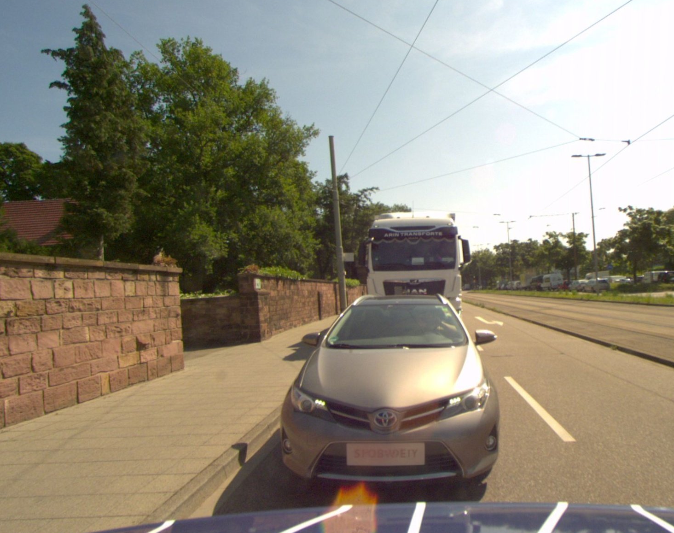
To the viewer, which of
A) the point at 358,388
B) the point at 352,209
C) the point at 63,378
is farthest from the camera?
the point at 352,209

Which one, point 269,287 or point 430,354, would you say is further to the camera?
point 269,287

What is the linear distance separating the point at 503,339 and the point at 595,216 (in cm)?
2013

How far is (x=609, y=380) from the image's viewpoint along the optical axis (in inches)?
243

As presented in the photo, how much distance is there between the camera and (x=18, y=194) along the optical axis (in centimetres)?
6349

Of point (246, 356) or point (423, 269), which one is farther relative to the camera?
point (246, 356)

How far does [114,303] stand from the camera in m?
7.22

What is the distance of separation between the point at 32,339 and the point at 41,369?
41 cm

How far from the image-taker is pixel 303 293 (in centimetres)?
1837

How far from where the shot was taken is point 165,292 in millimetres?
8550

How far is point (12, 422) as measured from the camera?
5469mm

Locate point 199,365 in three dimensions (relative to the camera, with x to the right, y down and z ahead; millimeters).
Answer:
(-3048, 2340, 10505)

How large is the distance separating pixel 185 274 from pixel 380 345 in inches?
1748

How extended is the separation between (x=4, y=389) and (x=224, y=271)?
4238 centimetres

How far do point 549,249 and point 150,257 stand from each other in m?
53.7

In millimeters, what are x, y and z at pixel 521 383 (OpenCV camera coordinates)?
(3151, 1973, 6523)

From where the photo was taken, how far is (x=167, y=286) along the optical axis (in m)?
8.54

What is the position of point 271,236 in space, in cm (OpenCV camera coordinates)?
(-435, -213, 3256)

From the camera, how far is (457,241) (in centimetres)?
1051

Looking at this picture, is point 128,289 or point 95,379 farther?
point 128,289

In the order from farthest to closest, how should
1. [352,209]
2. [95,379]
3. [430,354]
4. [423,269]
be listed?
[352,209], [423,269], [95,379], [430,354]

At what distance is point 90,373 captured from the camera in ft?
21.7

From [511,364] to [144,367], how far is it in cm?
676
